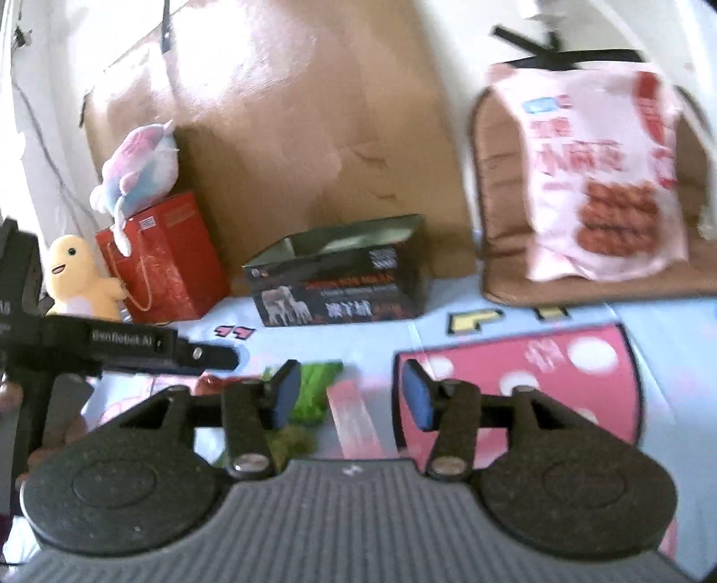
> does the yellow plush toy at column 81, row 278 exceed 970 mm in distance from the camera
no
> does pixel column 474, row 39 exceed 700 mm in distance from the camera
no
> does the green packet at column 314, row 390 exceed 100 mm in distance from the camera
yes
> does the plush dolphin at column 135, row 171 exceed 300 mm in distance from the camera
yes
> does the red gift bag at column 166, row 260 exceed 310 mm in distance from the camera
yes
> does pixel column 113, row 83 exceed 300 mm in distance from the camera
yes
